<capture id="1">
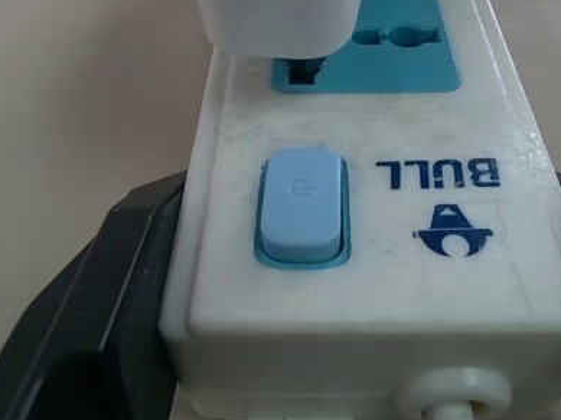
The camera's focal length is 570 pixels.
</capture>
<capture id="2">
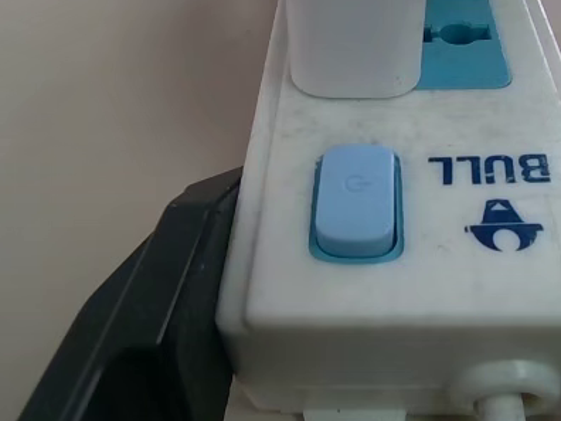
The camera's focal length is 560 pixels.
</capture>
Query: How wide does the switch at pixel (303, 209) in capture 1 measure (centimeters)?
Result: 1.2 cm
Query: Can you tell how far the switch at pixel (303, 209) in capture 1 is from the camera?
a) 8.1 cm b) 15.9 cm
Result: a
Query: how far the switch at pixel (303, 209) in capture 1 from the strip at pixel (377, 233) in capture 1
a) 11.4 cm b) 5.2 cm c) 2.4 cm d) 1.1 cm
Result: d
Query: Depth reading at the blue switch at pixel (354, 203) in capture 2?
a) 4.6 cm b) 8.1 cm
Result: b
